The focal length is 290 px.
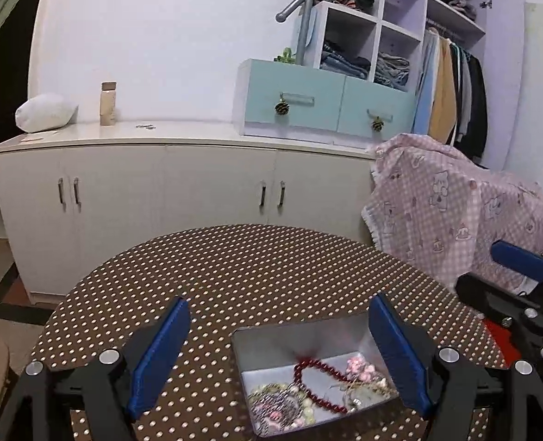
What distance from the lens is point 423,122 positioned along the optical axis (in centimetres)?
105.2

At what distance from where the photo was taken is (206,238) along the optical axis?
45.2cm

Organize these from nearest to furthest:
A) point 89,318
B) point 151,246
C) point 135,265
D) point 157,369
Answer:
point 157,369
point 89,318
point 135,265
point 151,246

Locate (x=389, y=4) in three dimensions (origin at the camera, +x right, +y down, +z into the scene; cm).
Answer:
(57.2, -107.6, 102.6)

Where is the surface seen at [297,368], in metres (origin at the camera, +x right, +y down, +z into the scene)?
(0.024, 0.141, 0.246)

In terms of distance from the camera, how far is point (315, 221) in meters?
1.112

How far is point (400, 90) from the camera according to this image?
103.7 centimetres

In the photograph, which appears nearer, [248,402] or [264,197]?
[248,402]

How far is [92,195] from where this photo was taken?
863 mm

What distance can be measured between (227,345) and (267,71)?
91.3 centimetres

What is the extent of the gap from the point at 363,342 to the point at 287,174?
0.798 meters

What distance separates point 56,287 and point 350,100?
147.8cm

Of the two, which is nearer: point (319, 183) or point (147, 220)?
point (147, 220)

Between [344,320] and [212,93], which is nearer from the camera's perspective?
[344,320]

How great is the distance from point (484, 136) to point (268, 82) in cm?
110.1

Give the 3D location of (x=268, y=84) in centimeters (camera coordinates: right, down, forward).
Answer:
(-1.2, -48.1, 93.3)

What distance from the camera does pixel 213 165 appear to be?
0.929 metres

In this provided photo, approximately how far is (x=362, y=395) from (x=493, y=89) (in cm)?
156.4

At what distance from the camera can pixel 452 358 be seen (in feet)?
0.219

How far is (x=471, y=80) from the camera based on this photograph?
39.63 inches

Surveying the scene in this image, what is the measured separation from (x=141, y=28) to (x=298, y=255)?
4.193ft

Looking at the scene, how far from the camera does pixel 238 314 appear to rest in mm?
311

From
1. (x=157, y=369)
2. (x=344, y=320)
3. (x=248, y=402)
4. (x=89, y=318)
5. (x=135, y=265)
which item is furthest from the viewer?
(x=135, y=265)
